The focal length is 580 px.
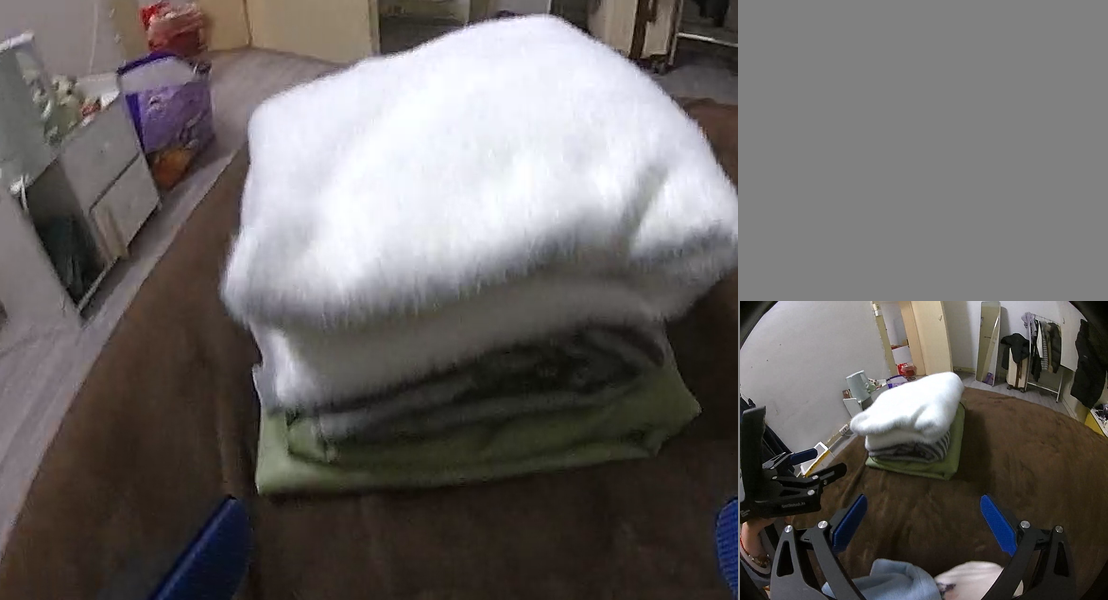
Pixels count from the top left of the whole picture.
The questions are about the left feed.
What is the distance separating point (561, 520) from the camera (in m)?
0.316

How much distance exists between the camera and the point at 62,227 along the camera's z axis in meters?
1.114

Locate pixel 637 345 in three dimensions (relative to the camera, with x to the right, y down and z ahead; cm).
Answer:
(14.0, 2.3, 28.2)

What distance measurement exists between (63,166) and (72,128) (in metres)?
0.085

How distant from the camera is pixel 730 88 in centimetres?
172.3

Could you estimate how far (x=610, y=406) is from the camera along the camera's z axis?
0.324 m

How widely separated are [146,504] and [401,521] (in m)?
0.171

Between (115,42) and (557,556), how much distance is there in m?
1.748

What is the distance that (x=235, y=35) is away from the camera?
2.365m

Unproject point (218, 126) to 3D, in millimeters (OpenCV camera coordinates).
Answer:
(-498, -552, 1769)

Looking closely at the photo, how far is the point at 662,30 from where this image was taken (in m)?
1.702

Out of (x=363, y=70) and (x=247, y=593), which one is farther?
(x=363, y=70)

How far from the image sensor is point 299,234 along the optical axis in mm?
259

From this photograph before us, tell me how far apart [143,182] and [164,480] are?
45.00 inches

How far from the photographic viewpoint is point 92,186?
1166 millimetres

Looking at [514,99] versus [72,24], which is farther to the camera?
[72,24]

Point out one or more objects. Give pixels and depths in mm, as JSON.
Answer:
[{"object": "white fluffy garment", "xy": [474, 183], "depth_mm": 261}, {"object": "white cabinet", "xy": [48, 211], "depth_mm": 1086}]
